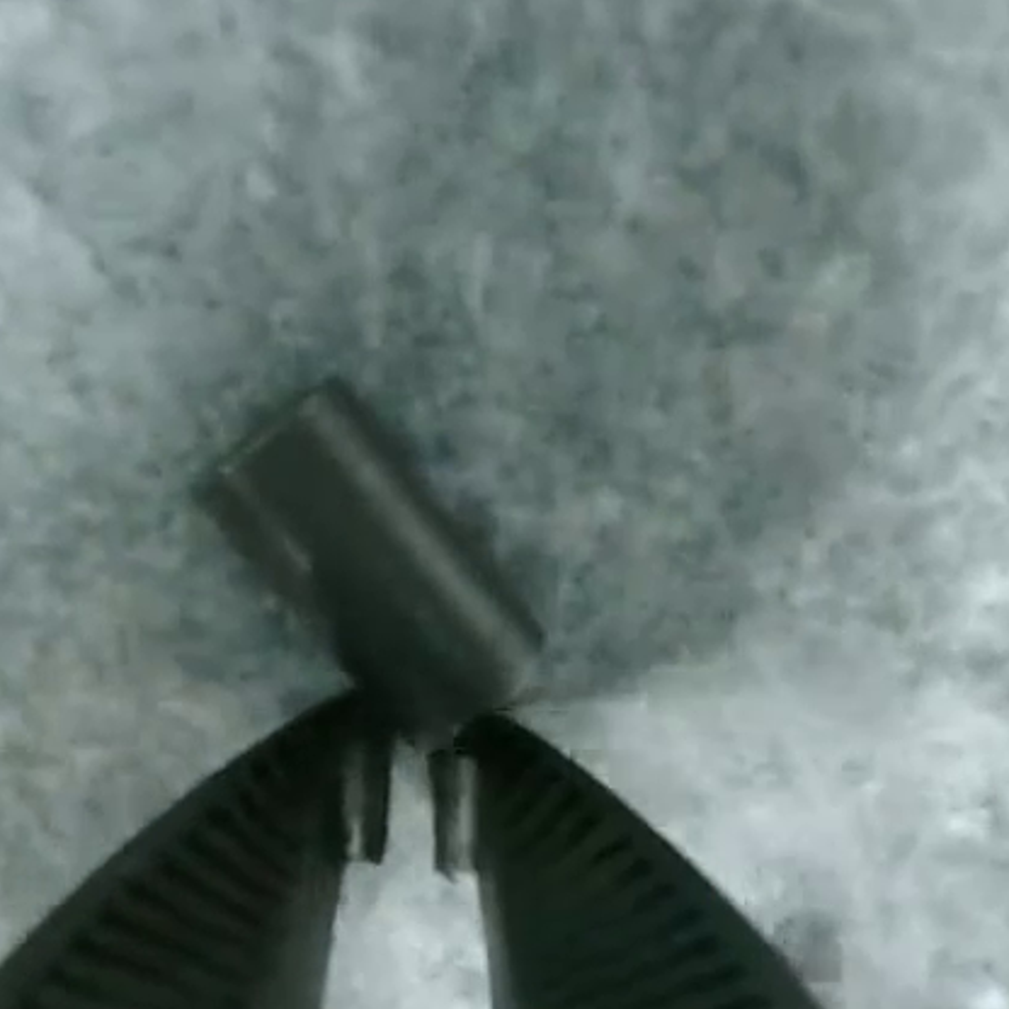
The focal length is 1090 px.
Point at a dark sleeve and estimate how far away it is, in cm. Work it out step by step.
Position in the image: (369, 556)
Edges: (267, 432), (491, 707)
Apparent size = sqrt((491 - 267)**2 + (707 - 432)**2) = 355 px
Physical size ~ 3.5 cm
Depth = focal length * physical size / apparent size = 1090 * 3.5 / 355 = 10.7 cm
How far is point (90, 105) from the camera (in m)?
0.100
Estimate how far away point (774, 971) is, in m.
0.084
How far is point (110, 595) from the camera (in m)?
0.110
